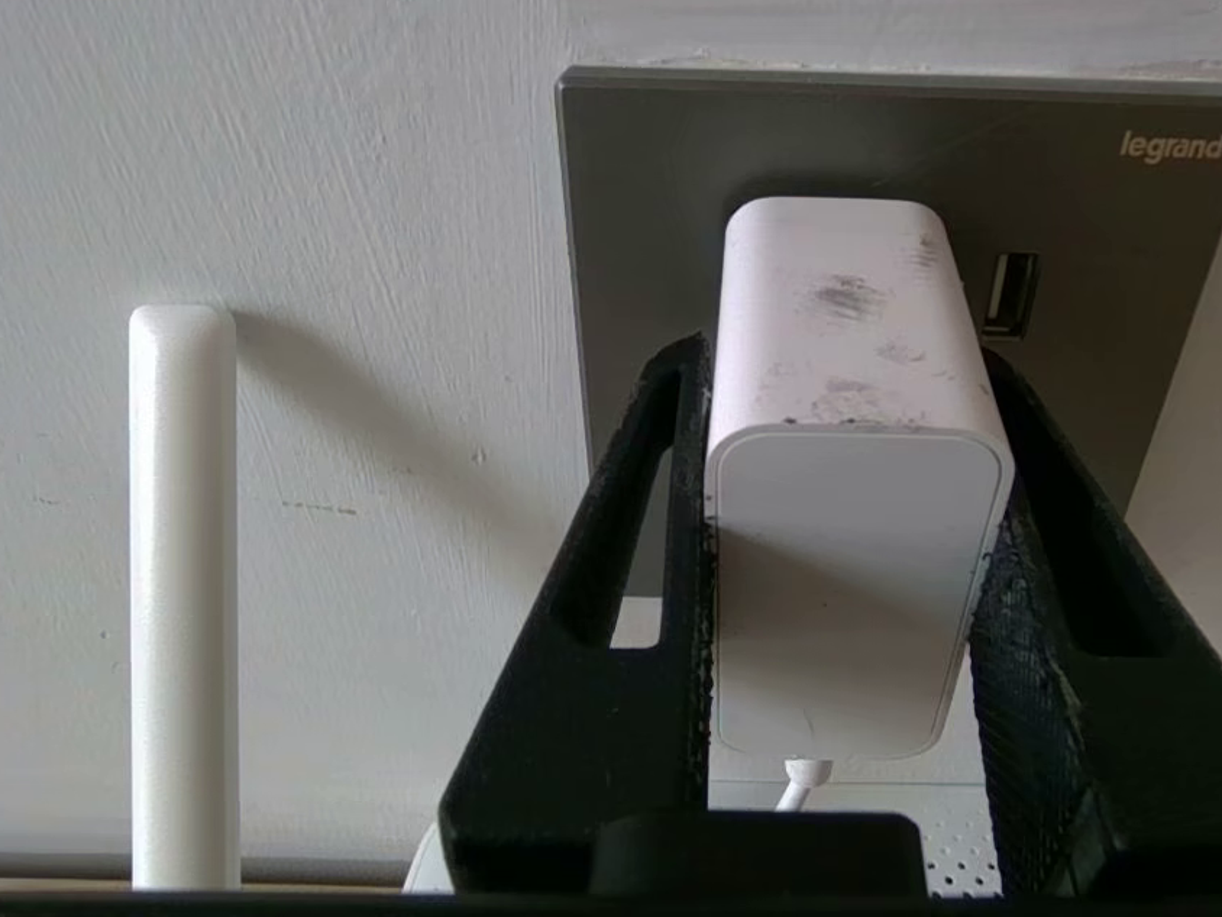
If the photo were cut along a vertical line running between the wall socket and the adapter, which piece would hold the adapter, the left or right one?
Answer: left
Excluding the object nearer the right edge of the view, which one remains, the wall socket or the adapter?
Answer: the adapter
